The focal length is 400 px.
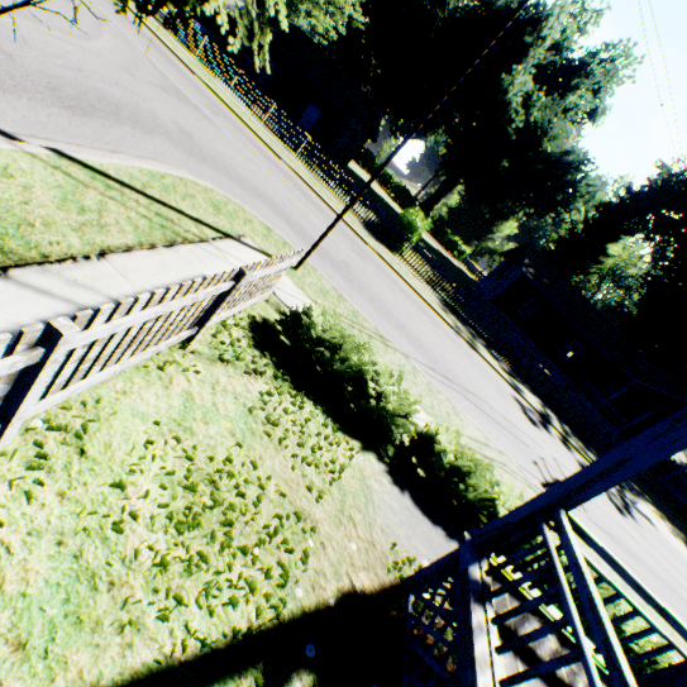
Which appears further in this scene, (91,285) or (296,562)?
(91,285)

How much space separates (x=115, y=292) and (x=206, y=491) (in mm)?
2597

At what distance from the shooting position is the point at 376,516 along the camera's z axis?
17.9 ft

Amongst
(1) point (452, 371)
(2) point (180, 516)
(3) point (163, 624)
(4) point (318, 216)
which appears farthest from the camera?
(4) point (318, 216)

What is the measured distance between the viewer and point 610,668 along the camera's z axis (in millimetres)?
2733

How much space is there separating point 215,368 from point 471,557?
12.0 feet

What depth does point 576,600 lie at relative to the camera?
7.01 metres

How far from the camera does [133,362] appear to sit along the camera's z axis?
3.93 meters

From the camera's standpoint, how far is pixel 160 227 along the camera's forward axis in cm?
641

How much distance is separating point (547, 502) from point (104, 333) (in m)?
4.32

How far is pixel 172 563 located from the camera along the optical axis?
3134 millimetres

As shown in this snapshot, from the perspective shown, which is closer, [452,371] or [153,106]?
[153,106]

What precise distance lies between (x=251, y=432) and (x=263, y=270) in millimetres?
2201

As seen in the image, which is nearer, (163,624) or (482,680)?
(163,624)

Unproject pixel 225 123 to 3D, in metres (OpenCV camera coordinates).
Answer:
(-4.69, -8.73, 15.76)

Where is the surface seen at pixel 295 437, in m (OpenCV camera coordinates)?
(-0.65, 1.25, 5.38)

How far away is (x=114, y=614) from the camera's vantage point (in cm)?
268

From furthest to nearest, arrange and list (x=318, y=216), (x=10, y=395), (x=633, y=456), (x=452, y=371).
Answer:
(x=318, y=216) > (x=452, y=371) > (x=633, y=456) > (x=10, y=395)

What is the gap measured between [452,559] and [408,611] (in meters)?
0.76

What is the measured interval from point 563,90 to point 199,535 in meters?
45.2

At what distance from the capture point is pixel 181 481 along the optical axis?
362 cm

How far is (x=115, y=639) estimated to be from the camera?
2.59 metres

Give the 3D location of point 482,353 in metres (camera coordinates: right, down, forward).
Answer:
(6.63, 0.47, 19.84)
